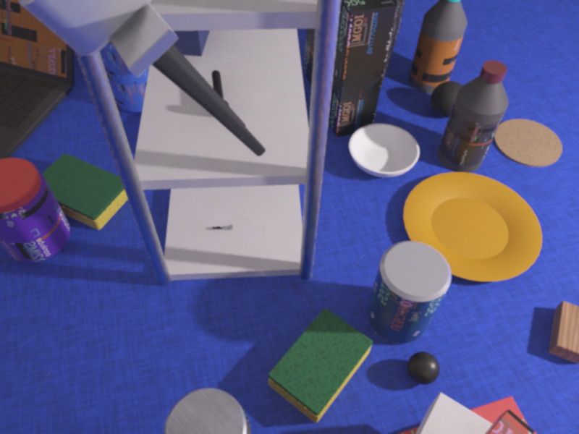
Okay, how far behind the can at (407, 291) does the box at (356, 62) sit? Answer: 18.2 centimeters
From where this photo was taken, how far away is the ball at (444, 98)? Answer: 80.6 centimeters
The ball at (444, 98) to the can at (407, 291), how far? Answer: 40.0 centimeters
